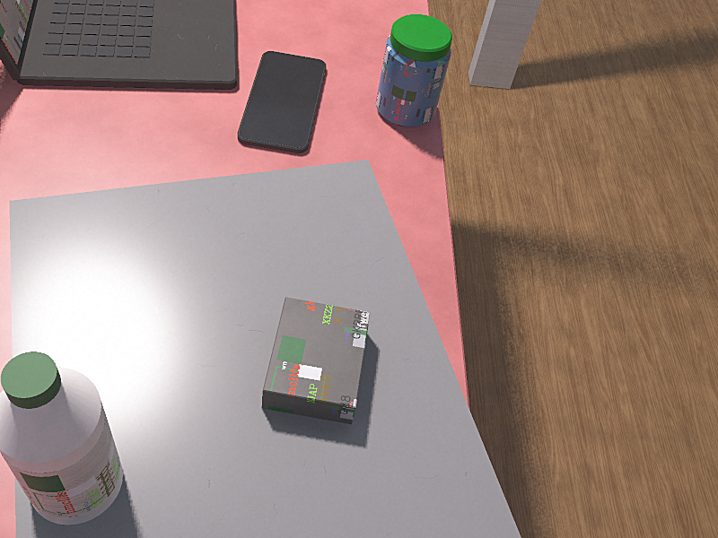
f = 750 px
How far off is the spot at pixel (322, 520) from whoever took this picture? Approx. 21.7 in.
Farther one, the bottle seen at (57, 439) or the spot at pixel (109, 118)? The spot at pixel (109, 118).
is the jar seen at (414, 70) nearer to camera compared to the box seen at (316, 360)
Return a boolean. False
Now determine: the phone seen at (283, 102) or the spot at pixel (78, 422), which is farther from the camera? The phone seen at (283, 102).
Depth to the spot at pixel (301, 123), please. Approx. 31.5 in.
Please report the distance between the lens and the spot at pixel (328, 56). Approx. 35.0 in.
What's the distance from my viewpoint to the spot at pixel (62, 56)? Approx. 32.0 in.
